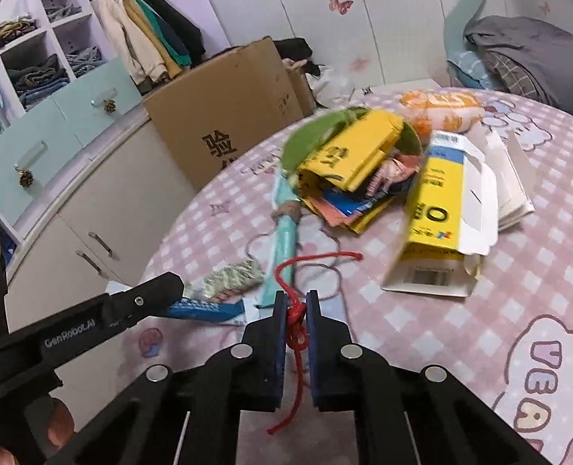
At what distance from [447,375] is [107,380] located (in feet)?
2.93

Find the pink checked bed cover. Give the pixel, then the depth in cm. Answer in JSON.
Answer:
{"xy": [493, 311], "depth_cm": 11.0}

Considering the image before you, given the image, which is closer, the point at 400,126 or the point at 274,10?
the point at 400,126

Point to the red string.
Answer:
[295, 334]

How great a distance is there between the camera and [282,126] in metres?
0.84

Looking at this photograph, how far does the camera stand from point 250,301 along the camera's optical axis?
0.18m

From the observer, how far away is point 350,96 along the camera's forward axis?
3.891 feet

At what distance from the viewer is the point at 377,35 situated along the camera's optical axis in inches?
41.20

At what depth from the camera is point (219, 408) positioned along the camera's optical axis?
0.06 m

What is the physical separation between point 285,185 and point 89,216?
705mm

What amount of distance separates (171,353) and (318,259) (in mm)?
126

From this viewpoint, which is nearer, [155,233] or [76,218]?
[76,218]

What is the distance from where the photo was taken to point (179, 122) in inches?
33.46

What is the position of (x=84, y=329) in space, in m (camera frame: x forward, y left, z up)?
(0.074, 0.073, -0.035)

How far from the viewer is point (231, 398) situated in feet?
0.21

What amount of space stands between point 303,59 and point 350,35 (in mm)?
303

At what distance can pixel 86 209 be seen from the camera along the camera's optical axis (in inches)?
25.09

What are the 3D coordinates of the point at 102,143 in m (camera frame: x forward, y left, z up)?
(0.777, 0.661, 0.314)

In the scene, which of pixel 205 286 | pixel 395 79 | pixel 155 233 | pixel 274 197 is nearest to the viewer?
pixel 205 286
